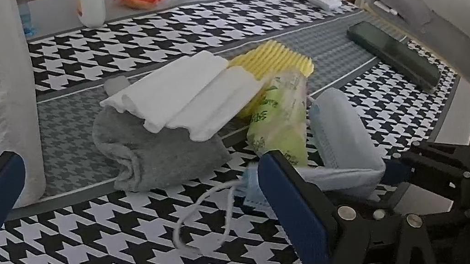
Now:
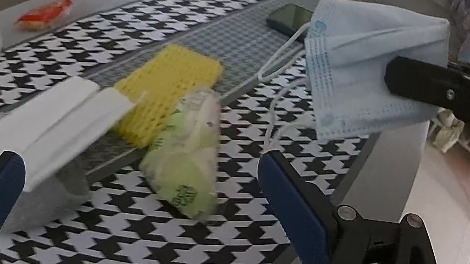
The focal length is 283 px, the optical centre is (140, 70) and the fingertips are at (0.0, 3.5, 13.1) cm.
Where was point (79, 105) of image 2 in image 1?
[219, 75]
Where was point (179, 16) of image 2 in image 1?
[273, 17]
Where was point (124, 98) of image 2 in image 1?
[251, 76]
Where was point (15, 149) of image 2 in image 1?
[177, 104]
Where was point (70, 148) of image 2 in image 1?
[224, 109]
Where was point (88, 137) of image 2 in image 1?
[236, 103]
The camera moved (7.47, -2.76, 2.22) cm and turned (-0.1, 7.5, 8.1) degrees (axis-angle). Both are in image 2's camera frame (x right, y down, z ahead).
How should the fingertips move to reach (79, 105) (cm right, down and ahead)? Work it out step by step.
In image 1: (219, 75)
Lens distortion: small
Corrected for the turn = (219, 75) rotated by (0.1, -7.5, -8.1) degrees = (180, 66)
Parallax in x = 180 − 79 = 101 px
Pixels from centre = 180 − 140 = 40 px
Depth = (focal length × move right − pixels from centre × move ahead) ÷ parallax = (283 × 7.47 − 40 × 2.22) ÷ 101 = (2114.01 − 88.8) ÷ 101 = 2025.21 ÷ 101 = 20.1 cm
Right of the camera ≈ -4.4 cm
Down from the camera ≈ 2.6 cm
From the fingertips = (right, down, depth) − fingertips = (-4.4, 2.6, 20.1) − (0.0, 3.5, 13.1) = (-4.4, -0.9, 7.0) cm
Between the fingers? no
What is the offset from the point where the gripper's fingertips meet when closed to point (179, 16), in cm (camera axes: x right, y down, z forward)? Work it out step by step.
In image 1: (273, 17)
Lens distortion: too large to triangulate
Estimated depth ≈ 36.0 cm
Right of the camera = (x − centre x) × depth ÷ focal length = (179 − 140) × 36.0 ÷ 283 = 5.0 cm
Down from the camera = (y − centre y) × depth ÷ focal length = (16 − 70) × 36.0 ÷ 283 = -6.9 cm
From the fingertips = (right, down, depth) − fingertips = (5.0, -6.9, 36.0) − (0.0, 3.5, 13.1) = (5.0, -10.4, 22.9) cm
Between the fingers? no
